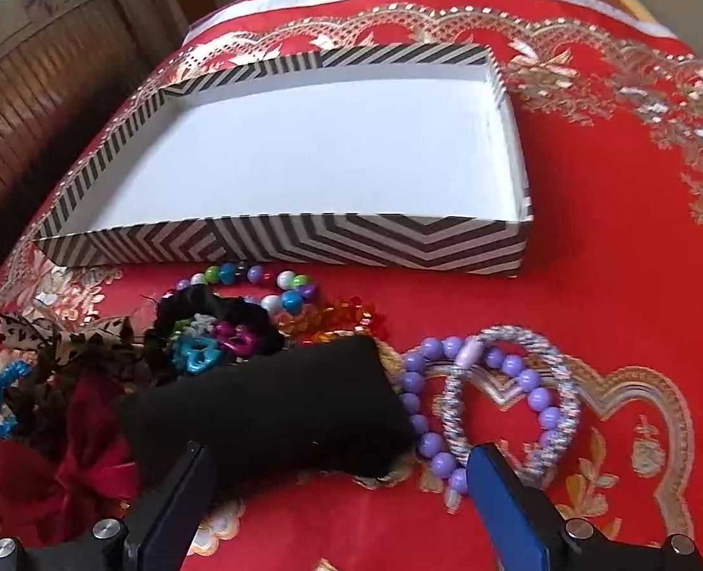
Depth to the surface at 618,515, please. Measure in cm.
approximately 10.7 cm
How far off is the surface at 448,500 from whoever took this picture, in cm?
approximately 12.6 cm
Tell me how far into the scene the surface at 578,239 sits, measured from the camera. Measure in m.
approximately 0.187 m
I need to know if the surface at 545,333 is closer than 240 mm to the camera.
yes
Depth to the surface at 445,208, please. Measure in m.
approximately 0.211 m
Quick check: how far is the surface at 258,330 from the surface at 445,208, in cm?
approximately 12.0 cm
